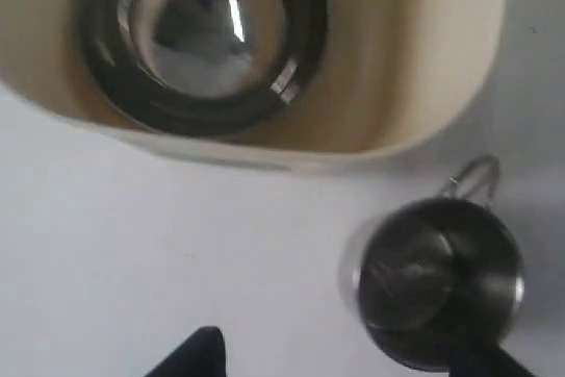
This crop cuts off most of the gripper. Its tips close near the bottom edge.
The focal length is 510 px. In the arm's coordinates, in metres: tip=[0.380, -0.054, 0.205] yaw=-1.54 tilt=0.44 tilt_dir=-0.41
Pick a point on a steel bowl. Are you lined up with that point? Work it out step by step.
Steel bowl: pixel (204, 52)
Spot straight below the gripper: (270, 291)
Error right in the image ≈ -0.040 m
Error up in the image ≈ 0.136 m
Image right, in the arm's axes = (cos(yaw), sin(yaw)) = (cos(-1.54), sin(-1.54)) = (0.031, -1.000)
Image up, in the arm's axes = (-sin(yaw), cos(yaw)) = (1.000, 0.031)
Move = error right * image right + error up * image up = -0.040 * (0.031, -1.000) + 0.136 * (1.000, 0.031) = (0.135, 0.044) m
Goal = tip + move = (0.380, -0.054) + (0.135, 0.044) = (0.515, -0.010) m
Distance to move = sqrt(0.135^2 + 0.044^2) = 0.142 m
Lined up (within 0.02 m)? 0.142 >= 0.02, so no
